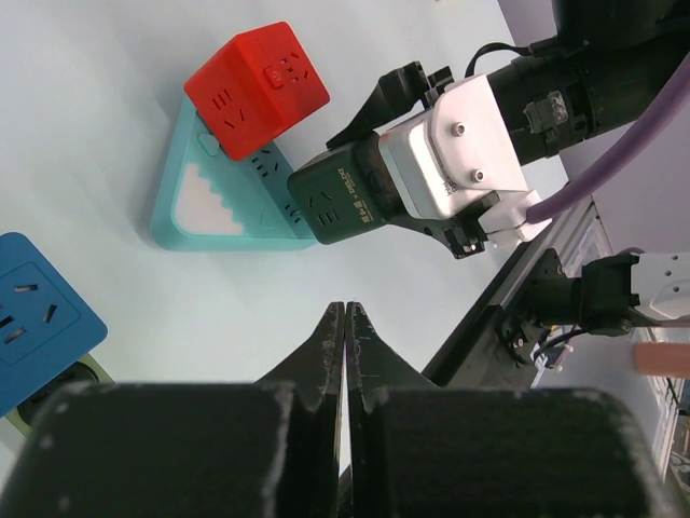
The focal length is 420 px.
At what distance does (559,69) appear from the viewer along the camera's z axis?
0.217 m

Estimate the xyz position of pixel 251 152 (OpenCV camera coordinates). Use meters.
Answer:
(-0.064, -0.072, 0.278)

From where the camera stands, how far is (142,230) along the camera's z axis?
0.284m

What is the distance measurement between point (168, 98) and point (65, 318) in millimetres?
192

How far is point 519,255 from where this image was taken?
1.949 ft

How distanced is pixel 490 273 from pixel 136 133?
424 millimetres

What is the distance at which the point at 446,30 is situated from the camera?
546mm

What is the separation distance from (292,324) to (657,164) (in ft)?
2.223

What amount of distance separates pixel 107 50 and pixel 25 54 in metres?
0.047

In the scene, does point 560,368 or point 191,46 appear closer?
point 191,46

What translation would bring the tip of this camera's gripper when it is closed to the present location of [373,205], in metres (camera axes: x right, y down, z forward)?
(0.018, -0.054, 0.119)

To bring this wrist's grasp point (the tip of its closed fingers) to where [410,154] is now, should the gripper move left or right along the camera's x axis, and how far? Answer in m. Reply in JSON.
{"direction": "right", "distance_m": 0.028}

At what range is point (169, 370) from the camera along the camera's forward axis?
28.3 cm

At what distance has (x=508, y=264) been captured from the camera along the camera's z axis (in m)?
0.575

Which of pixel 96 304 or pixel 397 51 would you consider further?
pixel 397 51

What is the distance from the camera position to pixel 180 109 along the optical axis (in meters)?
0.288

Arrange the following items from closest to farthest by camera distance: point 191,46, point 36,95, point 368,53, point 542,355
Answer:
point 36,95
point 191,46
point 368,53
point 542,355

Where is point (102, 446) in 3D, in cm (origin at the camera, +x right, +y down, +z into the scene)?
(-1.8, 1.4, 3.1)

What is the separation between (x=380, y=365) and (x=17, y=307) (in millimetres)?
162

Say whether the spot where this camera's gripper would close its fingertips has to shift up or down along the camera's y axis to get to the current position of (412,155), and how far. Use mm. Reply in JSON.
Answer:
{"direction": "up", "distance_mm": 63}

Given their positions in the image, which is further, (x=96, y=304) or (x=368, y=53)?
(x=368, y=53)

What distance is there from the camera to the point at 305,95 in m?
0.272

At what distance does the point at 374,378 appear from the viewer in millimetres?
81

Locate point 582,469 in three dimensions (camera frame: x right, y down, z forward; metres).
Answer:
(0.017, 0.015, 0.030)

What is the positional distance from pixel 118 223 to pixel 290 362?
0.768 feet

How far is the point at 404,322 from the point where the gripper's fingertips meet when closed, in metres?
0.289

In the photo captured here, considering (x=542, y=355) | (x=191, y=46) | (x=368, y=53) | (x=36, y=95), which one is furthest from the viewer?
(x=542, y=355)
